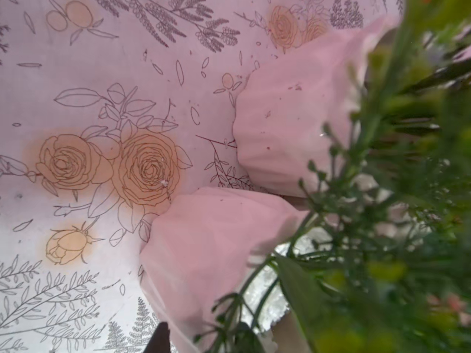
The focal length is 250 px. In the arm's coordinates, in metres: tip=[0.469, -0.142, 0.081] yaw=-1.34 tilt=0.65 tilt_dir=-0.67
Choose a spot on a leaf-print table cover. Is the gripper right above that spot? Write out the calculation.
Leaf-print table cover: pixel (51, 82)
Going straight down, the gripper lands at: (206, 329)
Gap right in the image ≈ -0.046 m
Gap up in the image ≈ 0.096 m
Image right, in the arm's axes = (cos(yaw), sin(yaw)) = (cos(-1.34), sin(-1.34)) = (0.229, -0.973)
Image up, in the arm's axes = (-sin(yaw), cos(yaw)) = (0.973, 0.229)
Move = gap right × image right + gap up × image up = -0.046 × (0.229, -0.973) + 0.096 × (0.973, 0.229) = (0.083, 0.067) m
Goal = tip + move = (0.469, -0.142) + (0.083, 0.067) = (0.552, -0.075) m
Distance to move = √(0.083² + 0.067²) = 0.107 m
Lined up (within 0.02 m)? 0.107 ≥ 0.02, so no
